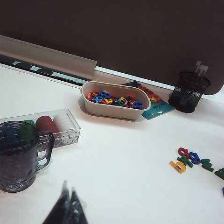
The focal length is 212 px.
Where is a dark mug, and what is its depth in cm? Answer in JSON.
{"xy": [17, 155], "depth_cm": 30.6}
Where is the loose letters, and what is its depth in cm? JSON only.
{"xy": [198, 163], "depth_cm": 48.9}
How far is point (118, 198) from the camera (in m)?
0.388
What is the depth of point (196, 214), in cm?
38.8
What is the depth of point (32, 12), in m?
0.711
